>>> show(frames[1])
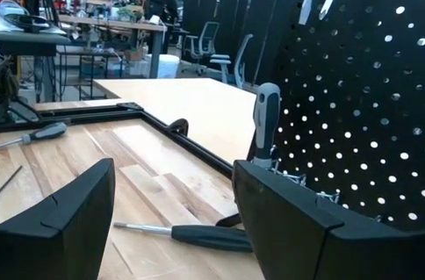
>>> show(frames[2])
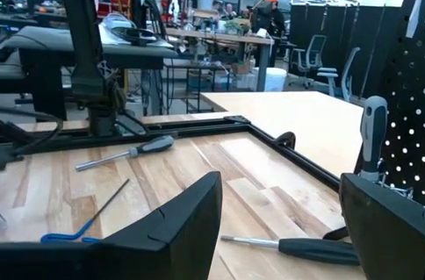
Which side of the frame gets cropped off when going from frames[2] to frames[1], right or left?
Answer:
left
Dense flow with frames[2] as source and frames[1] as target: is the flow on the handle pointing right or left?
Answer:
left
